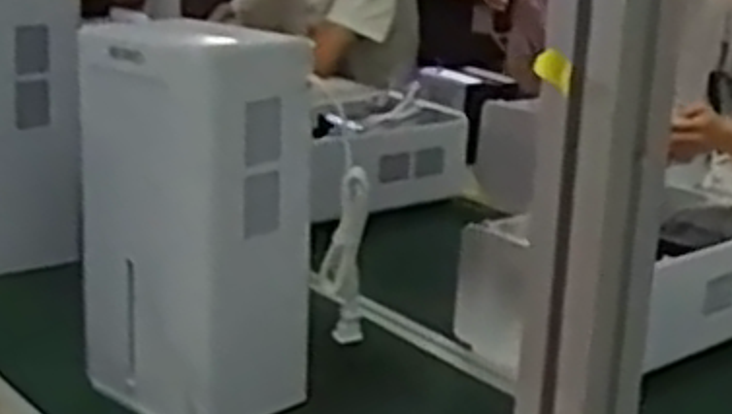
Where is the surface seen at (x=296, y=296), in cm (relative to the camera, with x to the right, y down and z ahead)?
(-6.6, 8.4, 115.5)

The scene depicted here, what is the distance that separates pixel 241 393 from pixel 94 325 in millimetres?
161

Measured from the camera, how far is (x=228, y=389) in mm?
1160

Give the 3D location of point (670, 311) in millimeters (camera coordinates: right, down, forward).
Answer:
(324, 111, 1300)

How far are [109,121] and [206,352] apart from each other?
23.6cm

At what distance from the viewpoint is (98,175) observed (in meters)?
1.151

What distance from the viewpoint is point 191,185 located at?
1.129 m

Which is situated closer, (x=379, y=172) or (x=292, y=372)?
(x=292, y=372)

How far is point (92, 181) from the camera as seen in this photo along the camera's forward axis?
1155 millimetres

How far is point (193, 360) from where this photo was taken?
116.3 cm

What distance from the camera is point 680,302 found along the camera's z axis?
1.304 meters

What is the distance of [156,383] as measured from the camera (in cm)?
117.3

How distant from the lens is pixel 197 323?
116.1cm

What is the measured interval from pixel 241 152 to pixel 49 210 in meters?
0.529

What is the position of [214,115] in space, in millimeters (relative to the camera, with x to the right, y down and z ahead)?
(-136, -82, 1098)

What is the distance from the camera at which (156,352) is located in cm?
116.9

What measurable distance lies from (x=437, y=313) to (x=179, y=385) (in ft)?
1.525

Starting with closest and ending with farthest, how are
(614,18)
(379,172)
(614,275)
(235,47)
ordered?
(614,18)
(614,275)
(235,47)
(379,172)

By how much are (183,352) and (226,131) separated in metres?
0.222

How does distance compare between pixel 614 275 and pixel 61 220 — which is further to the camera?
pixel 61 220

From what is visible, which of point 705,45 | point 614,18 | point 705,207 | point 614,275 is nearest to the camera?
point 614,18

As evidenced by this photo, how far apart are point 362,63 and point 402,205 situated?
103.8 centimetres

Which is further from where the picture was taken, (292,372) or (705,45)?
(705,45)
